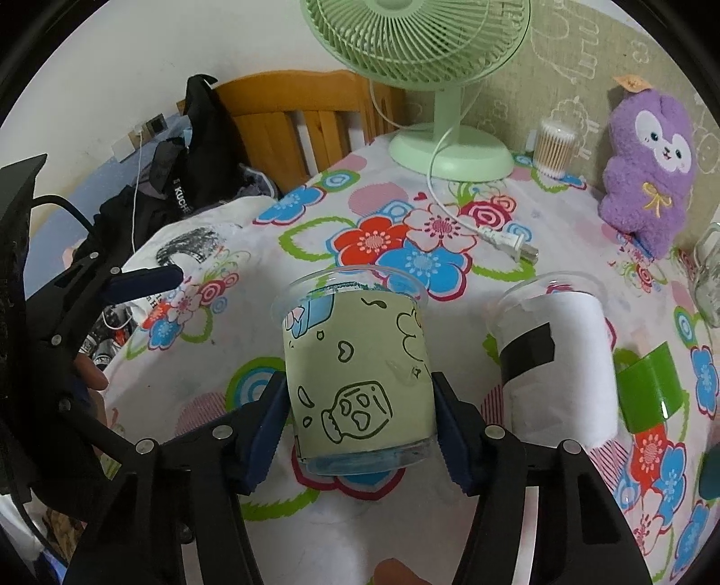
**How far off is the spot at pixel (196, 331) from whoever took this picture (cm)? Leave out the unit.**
20.3

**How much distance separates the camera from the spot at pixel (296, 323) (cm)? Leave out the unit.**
10.7

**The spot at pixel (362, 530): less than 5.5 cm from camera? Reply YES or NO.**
NO.

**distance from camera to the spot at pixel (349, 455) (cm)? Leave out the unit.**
8.1

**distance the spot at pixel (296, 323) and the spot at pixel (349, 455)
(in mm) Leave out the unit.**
54

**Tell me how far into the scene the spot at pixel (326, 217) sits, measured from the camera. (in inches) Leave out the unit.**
10.4

